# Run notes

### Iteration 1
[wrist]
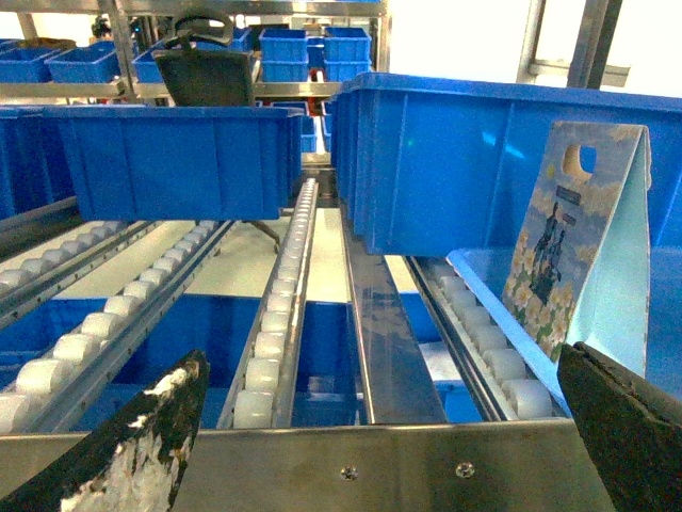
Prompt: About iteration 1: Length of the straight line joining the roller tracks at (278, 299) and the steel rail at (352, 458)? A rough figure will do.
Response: Looks like 23 centimeters.


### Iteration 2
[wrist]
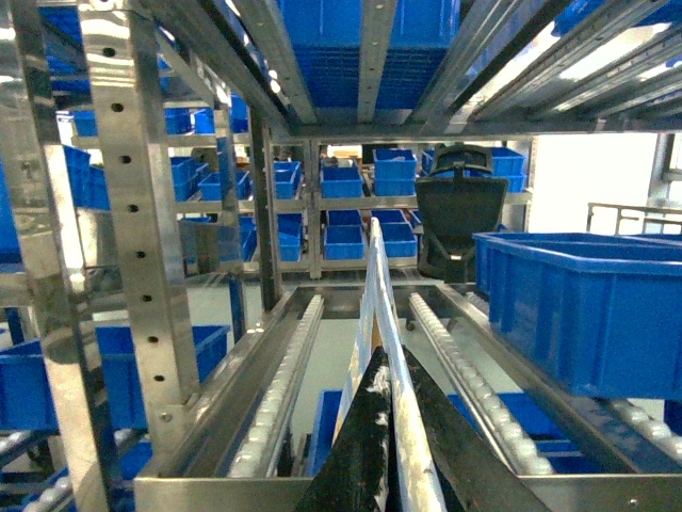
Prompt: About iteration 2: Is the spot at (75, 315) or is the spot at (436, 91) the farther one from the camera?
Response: The spot at (436, 91), I'd say.

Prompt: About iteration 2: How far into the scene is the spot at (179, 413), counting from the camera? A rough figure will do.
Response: Approximately 51 centimeters.

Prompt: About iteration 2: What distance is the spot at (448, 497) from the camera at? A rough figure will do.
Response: Close to 6 centimeters.

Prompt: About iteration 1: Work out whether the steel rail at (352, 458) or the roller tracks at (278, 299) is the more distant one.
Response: The roller tracks lies farther out.

